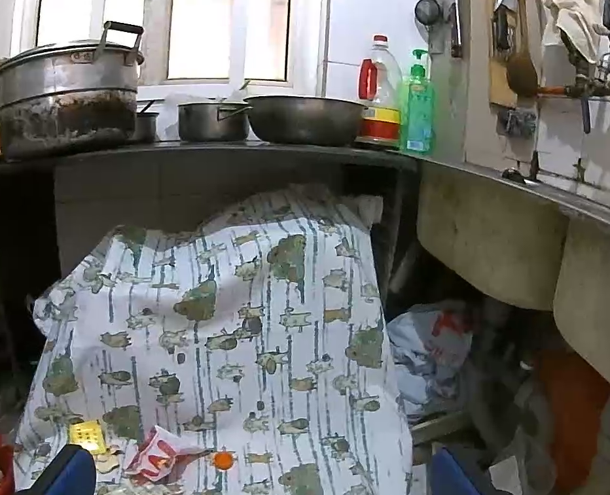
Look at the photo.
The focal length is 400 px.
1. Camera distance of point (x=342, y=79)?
0.885 m.
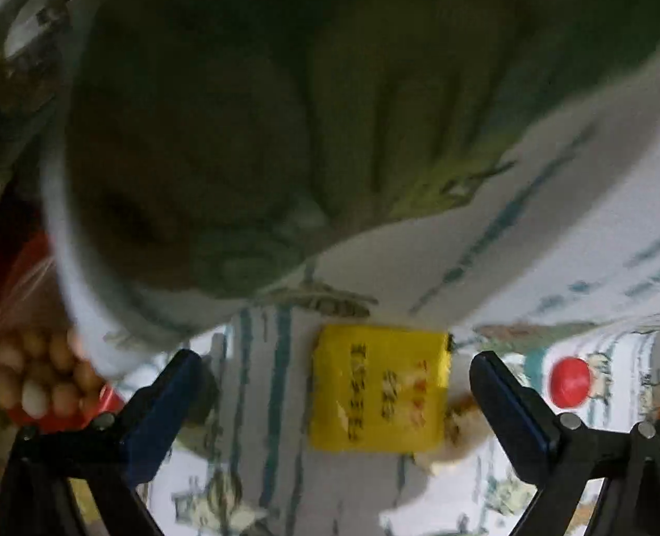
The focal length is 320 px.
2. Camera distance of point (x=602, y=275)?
0.050 m.
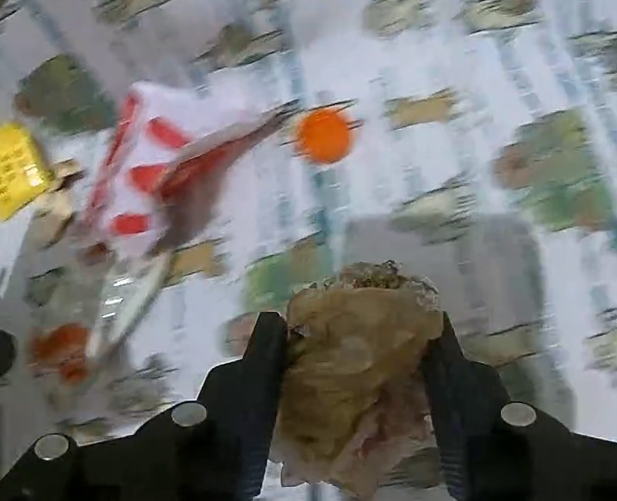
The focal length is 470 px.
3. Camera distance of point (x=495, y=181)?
0.228 m.
